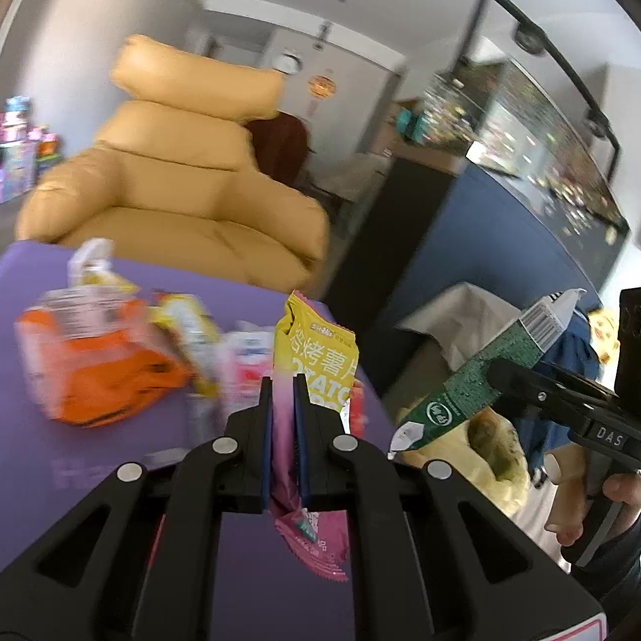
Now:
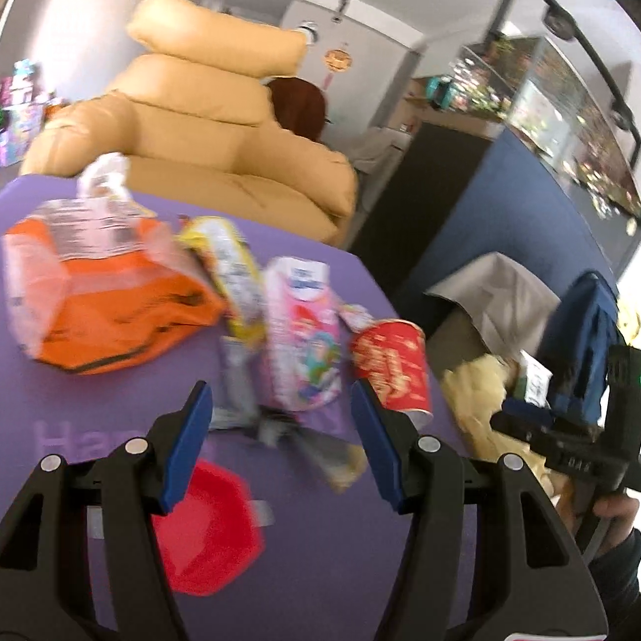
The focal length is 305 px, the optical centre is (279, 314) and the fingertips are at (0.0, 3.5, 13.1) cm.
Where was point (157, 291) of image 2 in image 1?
[137, 362]
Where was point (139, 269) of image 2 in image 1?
[123, 345]
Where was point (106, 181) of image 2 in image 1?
[95, 265]
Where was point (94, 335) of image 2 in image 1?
[93, 398]
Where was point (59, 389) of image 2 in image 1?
[70, 438]
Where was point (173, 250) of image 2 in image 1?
[148, 331]
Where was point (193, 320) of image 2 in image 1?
[165, 384]
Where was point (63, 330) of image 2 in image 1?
[71, 396]
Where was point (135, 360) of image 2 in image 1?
[124, 415]
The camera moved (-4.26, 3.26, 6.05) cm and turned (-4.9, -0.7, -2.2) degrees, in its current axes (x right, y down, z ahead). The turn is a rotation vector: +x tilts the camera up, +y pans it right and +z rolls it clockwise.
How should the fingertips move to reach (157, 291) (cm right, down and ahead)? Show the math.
Match in image 1: (137, 362)
Lens distortion: too large to triangulate
Estimated depth ≈ 19.2 cm
Right of the camera ≈ -8.1 cm
Down from the camera ≈ -1.5 cm
Offset = (right, down, depth) - fingertips = (-8.1, -1.5, 19.2) - (0.0, 3.5, 13.1) = (-8.1, -5.0, 6.1) cm
Would the fingertips close on that exact spot? no
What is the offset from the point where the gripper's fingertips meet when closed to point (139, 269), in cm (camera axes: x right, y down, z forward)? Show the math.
Match in image 1: (123, 345)
Lens distortion: too large to triangulate
Estimated depth ≈ 19.8 cm
Right of the camera ≈ -9.9 cm
Down from the camera ≈ -3.2 cm
Offset = (right, down, depth) - fingertips = (-9.9, -3.2, 19.8) - (0.0, 3.5, 13.1) = (-9.9, -6.7, 6.7) cm
Would the fingertips close on that exact spot? no
